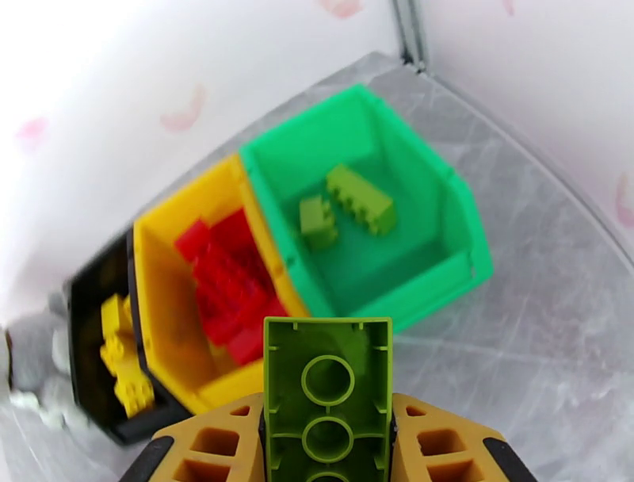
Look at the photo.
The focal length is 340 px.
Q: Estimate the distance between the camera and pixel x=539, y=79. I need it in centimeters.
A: 25.1 centimeters
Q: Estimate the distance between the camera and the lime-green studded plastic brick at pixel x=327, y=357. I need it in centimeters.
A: 7.4 centimeters
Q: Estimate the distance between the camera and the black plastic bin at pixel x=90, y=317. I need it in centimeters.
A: 28.0 centimeters
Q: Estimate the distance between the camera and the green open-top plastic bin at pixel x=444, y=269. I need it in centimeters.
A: 20.6 centimeters
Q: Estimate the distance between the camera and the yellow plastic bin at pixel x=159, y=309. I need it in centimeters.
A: 23.4 centimeters
